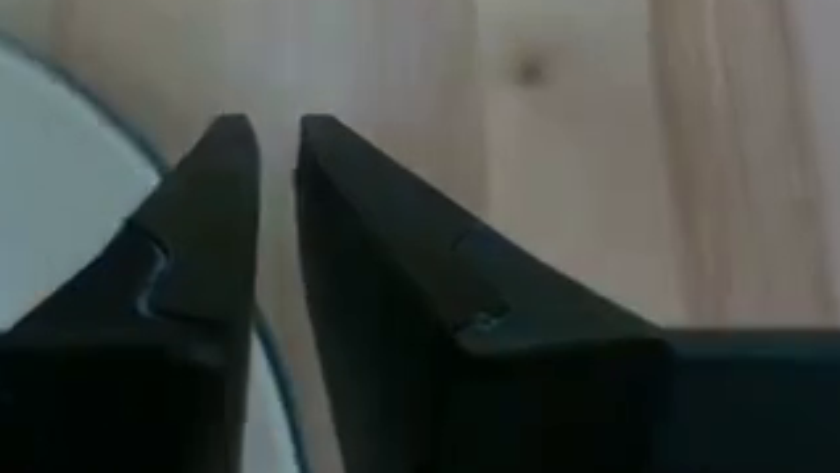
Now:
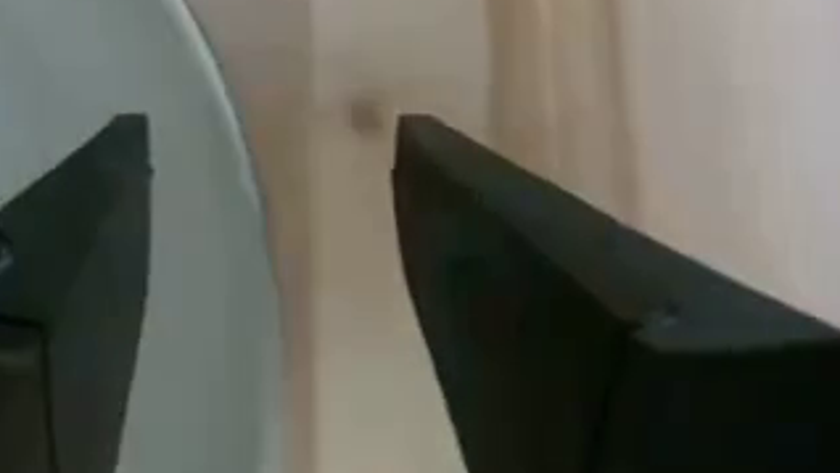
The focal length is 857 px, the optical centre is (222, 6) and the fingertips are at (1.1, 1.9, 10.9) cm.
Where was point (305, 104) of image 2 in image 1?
[473, 74]
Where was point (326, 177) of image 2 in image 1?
[496, 135]
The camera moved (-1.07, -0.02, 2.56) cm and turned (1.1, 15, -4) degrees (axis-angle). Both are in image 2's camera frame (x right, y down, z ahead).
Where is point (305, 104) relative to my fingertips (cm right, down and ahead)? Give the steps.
Same point in image 1: (473, 74)
Lens distortion: small
Without the rotation = (473, 74) rotated by (-1.1, -15, 4) degrees = (237, 97)
Shift in x = 237 - 305 = -68 px
Pixels from centre = 237 - 222 = 15 px
Depth = (focal length * move right - pixels from centre * move ahead) / shift = (857 * (-1.07) - 15 * 2.56) / (-68) = (-916.99 - 38.4) / (-68) = -955.39 / (-68) = 14.0 cm
Right of the camera = (x - centre x) * depth / focal length = (305 - 222) * 14.0 / 857 = 1.4 cm
Down from the camera = (y - centre y) * depth / focal length = (104 - 6) * 14.0 / 857 = 1.6 cm
Offset = (right, down, depth) - fingertips = (1.4, 1.6, 14.0) - (1.1, 1.9, 10.9) = (0.3, -0.3, 3.1) cm
If I closed now, would that point be between the fingertips? no
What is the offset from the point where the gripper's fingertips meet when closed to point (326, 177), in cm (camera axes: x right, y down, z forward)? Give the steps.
Same point in image 1: (496, 135)
Lens distortion: small
Without the rotation = (496, 135) rotated by (-1.1, -15, 4) degrees = (254, 156)
Shift in x = 254 - 326 = -72 px
Pixels from centre = 254 - 222 = 32 px
Depth = (focal length * move right - pixels from centre * move ahead) / shift = (857 * (-1.07) - 32 * 2.56) / (-72) = (-916.99 - 81.92) / (-72) = -998.91 / (-72) = 13.9 cm
Right of the camera = (x - centre x) * depth / focal length = (326 - 222) * 13.9 / 857 = 1.7 cm
Down from the camera = (y - centre y) * depth / focal length = (177 - 6) * 13.9 / 857 = 2.8 cm
Offset = (right, down, depth) - fingertips = (1.7, 2.8, 13.9) - (1.1, 1.9, 10.9) = (0.6, 0.9, 3.0) cm
If I closed now, would that point be between the fingertips? no
